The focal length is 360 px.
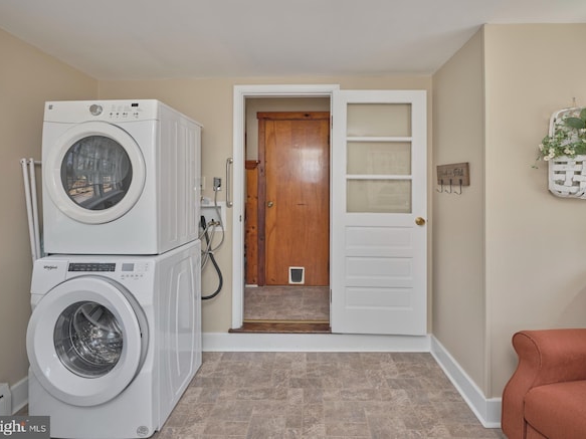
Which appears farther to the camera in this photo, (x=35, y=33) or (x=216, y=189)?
(x=216, y=189)

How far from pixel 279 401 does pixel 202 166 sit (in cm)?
187

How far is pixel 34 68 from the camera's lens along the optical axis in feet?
7.56

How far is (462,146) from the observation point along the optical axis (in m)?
2.29

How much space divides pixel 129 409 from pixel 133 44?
2.14m

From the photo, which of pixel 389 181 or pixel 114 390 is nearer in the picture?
pixel 114 390

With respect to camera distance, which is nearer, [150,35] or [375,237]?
[150,35]

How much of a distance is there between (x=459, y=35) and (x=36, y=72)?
2.67 m

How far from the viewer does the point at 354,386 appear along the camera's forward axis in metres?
2.38

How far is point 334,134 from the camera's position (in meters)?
2.84

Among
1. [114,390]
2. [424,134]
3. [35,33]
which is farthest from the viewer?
[424,134]

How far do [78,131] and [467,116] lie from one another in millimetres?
2260

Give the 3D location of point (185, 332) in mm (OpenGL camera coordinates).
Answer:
(-701, -735, -2344)

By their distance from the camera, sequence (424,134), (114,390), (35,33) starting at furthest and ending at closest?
(424,134), (35,33), (114,390)

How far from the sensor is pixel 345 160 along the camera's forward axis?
9.32ft

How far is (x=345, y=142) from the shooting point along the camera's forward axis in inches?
112

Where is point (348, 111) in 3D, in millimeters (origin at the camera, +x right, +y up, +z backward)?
(445, 872, -2850)

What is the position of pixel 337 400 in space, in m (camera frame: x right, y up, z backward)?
(0.28, -1.13, -2.22)

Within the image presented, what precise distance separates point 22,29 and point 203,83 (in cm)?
119

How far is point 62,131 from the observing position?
1.94 metres

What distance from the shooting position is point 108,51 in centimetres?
241

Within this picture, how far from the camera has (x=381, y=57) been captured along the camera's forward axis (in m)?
2.48

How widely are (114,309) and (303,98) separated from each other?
10.8 ft
